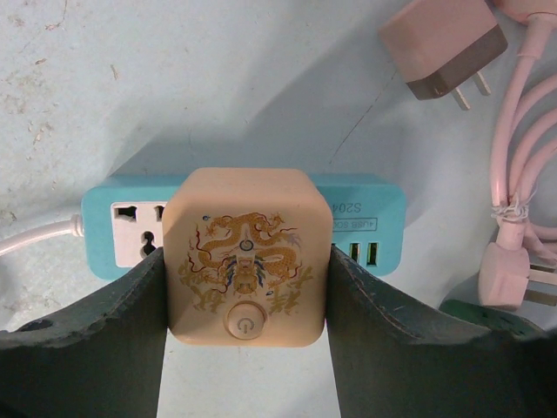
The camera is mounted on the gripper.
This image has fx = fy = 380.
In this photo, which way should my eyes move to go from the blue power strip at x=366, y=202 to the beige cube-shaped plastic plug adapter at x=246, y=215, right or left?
Left

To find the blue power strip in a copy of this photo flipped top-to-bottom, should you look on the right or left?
Right

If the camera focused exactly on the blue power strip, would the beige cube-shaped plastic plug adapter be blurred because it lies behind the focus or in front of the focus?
In front of the focus

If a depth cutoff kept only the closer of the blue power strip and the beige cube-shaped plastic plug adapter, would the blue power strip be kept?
No

